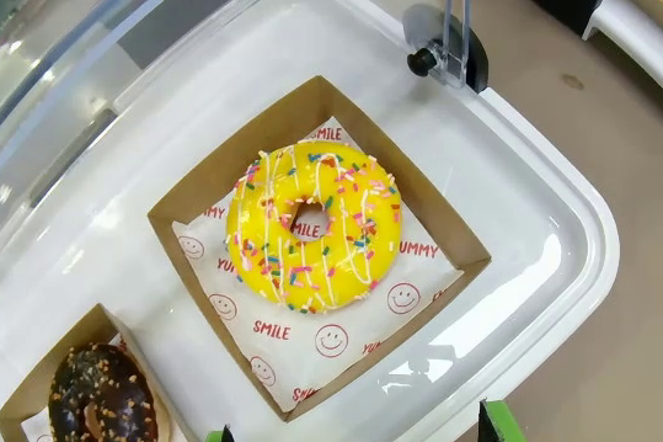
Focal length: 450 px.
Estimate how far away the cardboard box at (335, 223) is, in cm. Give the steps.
Real span ~ 13.5 cm
Edges: (211, 326), (411, 161)
Span in the image = sqrt((411 - 211)**2 + (326 - 161)**2) = 259 px
Distance = focal length * real span / span in the image = 450 * 13.5 / 259 = 23.5 cm
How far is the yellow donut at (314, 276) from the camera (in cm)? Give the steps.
Real span ~ 8.9 cm
Edges: (228, 227), (400, 227)
Span in the image = 400 - 228 = 172 px
Distance = focal length * real span / span in the image = 450 * 8.9 / 172 = 23.3 cm
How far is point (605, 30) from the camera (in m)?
0.226
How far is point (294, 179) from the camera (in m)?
0.225
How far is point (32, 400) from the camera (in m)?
0.259
